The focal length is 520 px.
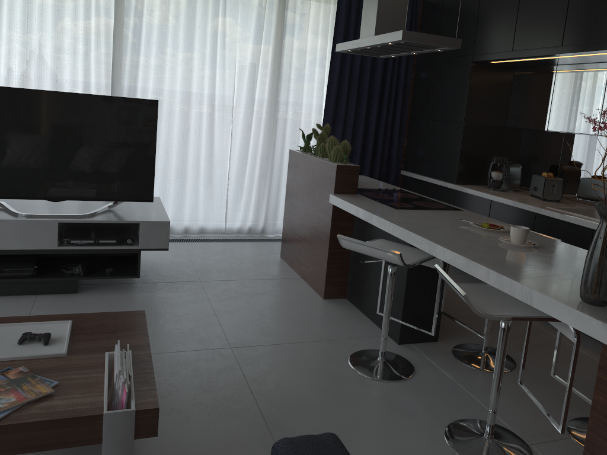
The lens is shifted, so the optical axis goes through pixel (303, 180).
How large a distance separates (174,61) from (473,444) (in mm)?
3890

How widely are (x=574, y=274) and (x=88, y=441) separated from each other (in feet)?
6.14

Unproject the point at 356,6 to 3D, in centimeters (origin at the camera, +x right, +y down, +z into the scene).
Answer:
(53, -173, 522)

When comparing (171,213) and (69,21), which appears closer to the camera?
(69,21)

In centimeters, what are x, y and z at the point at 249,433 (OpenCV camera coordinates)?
(-22, 103, 212)

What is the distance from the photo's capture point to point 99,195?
350 centimetres

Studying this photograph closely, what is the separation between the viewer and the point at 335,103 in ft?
17.4

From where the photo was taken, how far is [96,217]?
11.2 feet

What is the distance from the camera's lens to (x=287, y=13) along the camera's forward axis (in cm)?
510

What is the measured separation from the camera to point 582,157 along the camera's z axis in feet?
14.2

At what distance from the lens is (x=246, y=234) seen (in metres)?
5.34

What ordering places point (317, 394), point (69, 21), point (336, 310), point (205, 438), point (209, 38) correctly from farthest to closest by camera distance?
point (209, 38)
point (69, 21)
point (336, 310)
point (317, 394)
point (205, 438)

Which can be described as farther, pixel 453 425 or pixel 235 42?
pixel 235 42

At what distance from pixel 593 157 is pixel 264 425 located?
3435 millimetres

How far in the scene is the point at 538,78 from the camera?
4.53 meters

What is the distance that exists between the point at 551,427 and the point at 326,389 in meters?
1.02

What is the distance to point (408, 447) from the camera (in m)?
2.13

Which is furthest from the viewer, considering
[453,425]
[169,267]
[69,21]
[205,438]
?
[69,21]

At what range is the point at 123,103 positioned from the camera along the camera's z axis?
3.45 m

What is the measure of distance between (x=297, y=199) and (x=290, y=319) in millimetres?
1226

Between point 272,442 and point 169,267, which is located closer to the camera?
point 272,442

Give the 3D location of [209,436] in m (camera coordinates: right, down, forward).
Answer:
(-0.37, 1.02, 2.08)

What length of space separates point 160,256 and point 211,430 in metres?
2.40
